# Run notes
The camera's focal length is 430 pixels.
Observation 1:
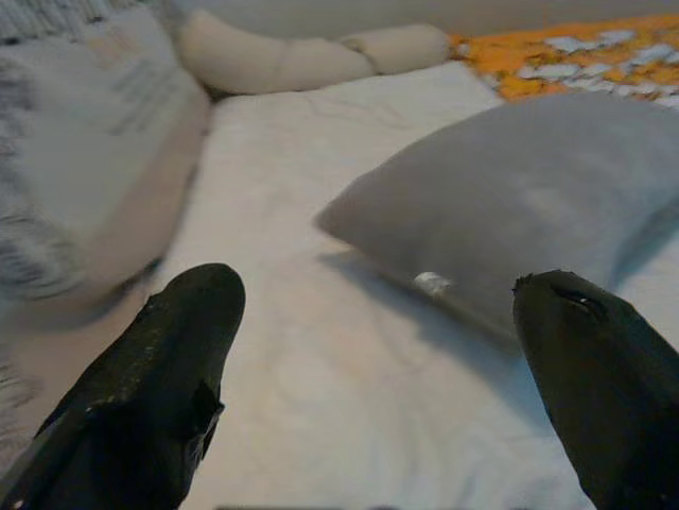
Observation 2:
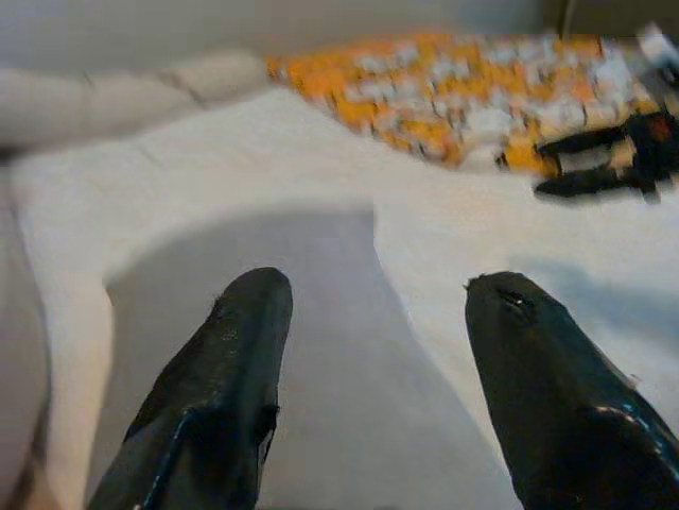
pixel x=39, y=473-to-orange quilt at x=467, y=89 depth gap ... 0.698 meters
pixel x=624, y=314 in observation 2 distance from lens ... 0.462 meters
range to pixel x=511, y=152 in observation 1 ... 0.357 meters
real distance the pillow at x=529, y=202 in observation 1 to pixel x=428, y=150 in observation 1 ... 0.112 meters
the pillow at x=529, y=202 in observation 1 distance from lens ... 0.310 meters
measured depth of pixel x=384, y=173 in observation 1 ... 0.394 meters
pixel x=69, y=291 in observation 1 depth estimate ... 0.376 meters
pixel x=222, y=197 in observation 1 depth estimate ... 0.644 meters
